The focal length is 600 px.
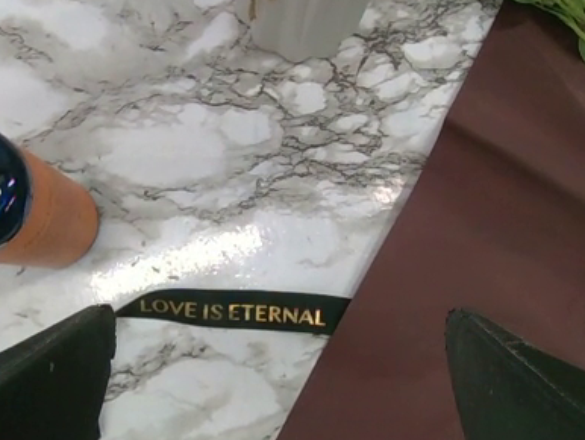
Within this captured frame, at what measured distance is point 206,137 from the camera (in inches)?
15.00

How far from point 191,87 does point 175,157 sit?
46 millimetres

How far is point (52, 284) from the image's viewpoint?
0.362 meters

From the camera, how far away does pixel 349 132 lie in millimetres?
390

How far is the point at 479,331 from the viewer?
123 mm

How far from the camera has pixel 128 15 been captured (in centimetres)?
38.5

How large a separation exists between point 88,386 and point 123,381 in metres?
0.242

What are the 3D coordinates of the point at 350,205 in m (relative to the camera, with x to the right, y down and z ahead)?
(0.038, -0.009, 0.385)

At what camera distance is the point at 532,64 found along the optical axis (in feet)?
1.335

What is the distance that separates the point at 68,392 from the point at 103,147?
0.905 ft

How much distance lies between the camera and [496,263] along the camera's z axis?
38.8 cm

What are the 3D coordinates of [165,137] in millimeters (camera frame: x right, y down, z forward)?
(-80, -52, 378)

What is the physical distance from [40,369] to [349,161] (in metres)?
0.299

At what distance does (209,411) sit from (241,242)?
107 mm

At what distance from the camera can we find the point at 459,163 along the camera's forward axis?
0.393 metres

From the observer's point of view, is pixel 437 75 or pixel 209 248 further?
pixel 437 75

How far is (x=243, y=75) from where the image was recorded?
388 millimetres

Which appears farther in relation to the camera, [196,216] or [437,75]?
[437,75]

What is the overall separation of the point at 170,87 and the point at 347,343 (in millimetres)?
198

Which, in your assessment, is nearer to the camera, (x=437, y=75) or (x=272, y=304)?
(x=272, y=304)

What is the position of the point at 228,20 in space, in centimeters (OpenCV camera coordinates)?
(-4.2, -12.9, 39.1)
